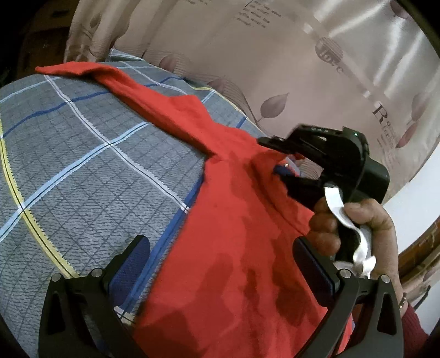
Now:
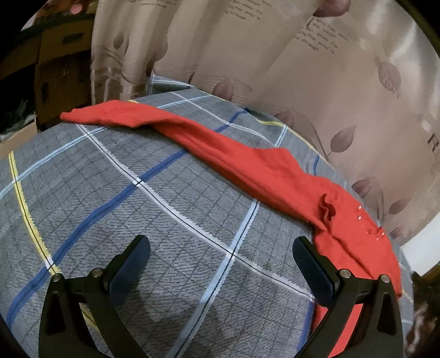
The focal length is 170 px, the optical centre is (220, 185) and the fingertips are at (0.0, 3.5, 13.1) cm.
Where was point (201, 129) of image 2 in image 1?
[122, 75]
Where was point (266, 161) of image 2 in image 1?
[176, 105]
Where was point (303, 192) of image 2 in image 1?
[206, 130]
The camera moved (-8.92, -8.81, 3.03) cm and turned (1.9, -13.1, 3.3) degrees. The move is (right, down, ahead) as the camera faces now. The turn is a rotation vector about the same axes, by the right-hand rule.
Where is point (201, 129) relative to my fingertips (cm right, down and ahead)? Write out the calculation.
In image 1: (122, 75)
Lens distortion: too large to triangulate
Depth by eye ~ 18.9 cm
Right of the camera ~ -2.2 cm
Down from the camera ~ -6.5 cm
Offset = (right, down, depth) - fingertips = (-2.2, -6.5, 18.9) - (0.0, 3.5, 13.1) = (-2.2, -10.0, 5.8) cm
Would the fingertips close on that exact spot? no
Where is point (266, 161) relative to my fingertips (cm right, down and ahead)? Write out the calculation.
In image 1: (176, 105)
Lens distortion: too large to triangulate
Depth by eye ~ 23.8 cm
Right of the camera ~ 6.7 cm
Down from the camera ~ -3.6 cm
Offset = (right, down, depth) - fingertips = (6.7, -3.6, 23.8) - (0.0, 3.5, 13.1) = (6.7, -7.1, 10.7) cm
Would the fingertips close on that exact spot? no
